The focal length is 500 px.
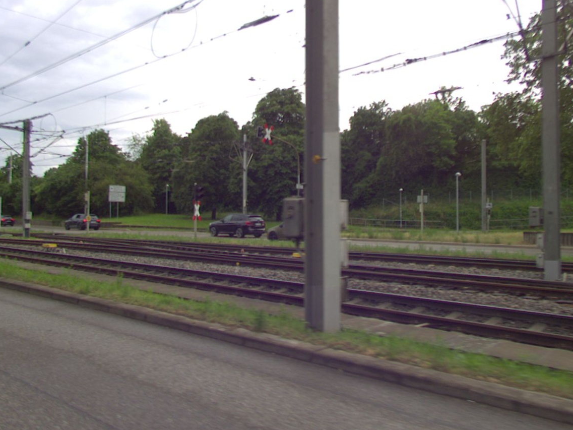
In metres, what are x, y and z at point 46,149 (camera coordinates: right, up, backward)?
(-16.67, 4.41, -34.85)

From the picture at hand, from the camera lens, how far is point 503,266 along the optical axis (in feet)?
47.5

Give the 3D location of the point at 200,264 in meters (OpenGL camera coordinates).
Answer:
(-2.89, -1.62, -16.98)

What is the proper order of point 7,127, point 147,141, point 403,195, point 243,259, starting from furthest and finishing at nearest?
point 147,141 → point 403,195 → point 7,127 → point 243,259

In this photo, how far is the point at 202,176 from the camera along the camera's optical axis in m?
54.5

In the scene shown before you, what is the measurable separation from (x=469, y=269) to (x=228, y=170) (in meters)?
46.3

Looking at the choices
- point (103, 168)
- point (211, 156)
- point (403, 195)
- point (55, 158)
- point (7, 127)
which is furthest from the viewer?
point (103, 168)

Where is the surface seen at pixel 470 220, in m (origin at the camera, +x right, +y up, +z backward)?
(20.36, -0.51, -55.38)

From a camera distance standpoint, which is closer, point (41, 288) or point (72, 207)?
point (41, 288)

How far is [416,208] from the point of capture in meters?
57.3

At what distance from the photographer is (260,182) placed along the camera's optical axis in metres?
53.2

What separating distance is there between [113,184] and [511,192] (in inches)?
1889

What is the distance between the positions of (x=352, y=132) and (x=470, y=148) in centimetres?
1767

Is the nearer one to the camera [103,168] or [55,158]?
[55,158]

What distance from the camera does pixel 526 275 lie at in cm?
1305

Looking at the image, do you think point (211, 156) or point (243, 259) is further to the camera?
point (211, 156)

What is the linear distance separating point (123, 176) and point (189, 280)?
5284 cm

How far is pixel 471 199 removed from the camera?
5821 cm

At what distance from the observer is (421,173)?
6062 centimetres

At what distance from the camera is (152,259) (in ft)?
61.5

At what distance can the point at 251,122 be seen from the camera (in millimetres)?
57136

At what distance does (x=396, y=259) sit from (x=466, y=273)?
6.11m

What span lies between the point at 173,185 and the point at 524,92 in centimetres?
4805
